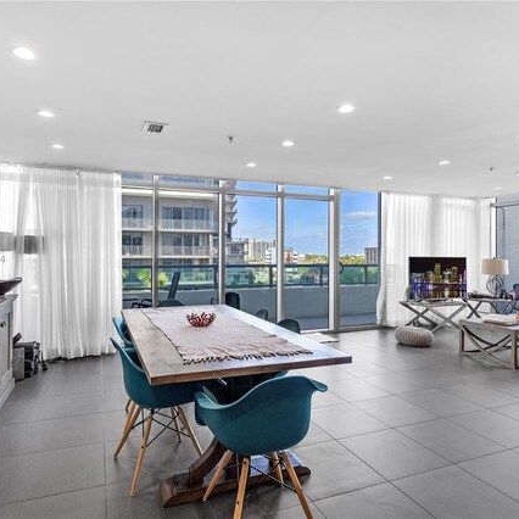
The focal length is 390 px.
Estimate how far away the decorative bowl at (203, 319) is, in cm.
305.9
